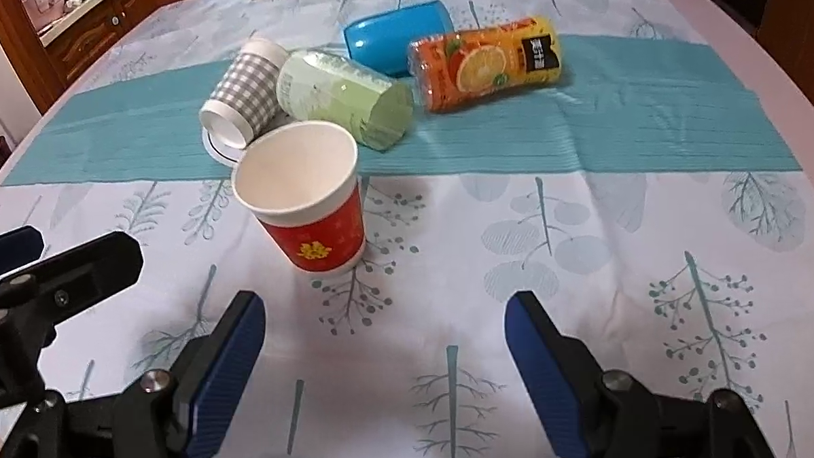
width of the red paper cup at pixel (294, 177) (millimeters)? 62 mm
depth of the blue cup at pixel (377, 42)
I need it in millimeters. 372 mm
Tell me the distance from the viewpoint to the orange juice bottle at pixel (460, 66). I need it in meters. 0.317 m
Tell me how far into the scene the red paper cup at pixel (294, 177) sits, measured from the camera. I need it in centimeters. 23.5 cm
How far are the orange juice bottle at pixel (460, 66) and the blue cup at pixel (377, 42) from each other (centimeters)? 9.5 cm
